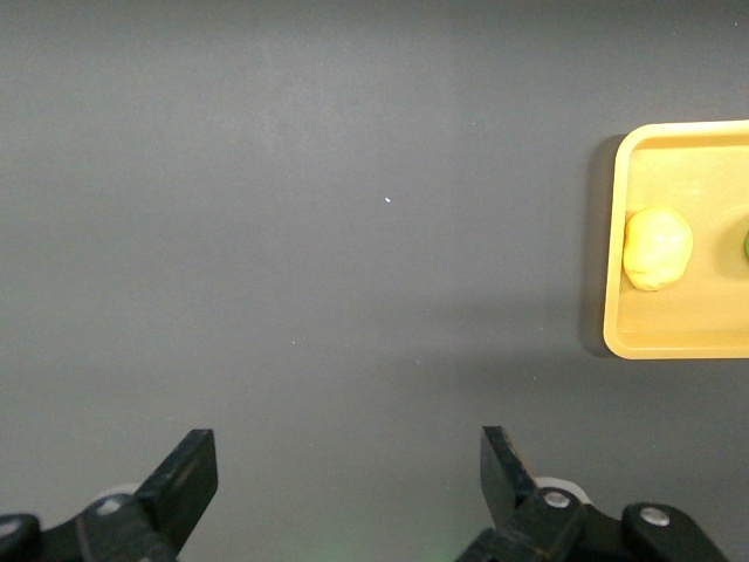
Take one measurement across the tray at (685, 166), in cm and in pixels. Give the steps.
Physical size ~ 26.1 cm
Edges: (676, 124), (676, 357)
Size in the image = 357 - 124 = 233 px
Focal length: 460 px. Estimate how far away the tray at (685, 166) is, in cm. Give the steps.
Depth = focal length * physical size / size in the image = 460 * 26.1 / 233 = 51.5 cm
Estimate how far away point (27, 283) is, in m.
0.58
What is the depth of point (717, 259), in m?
0.52
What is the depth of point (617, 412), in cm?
57.1
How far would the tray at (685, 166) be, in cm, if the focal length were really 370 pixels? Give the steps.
Depth = focal length * physical size / size in the image = 370 * 26.1 / 233 = 41.4 cm
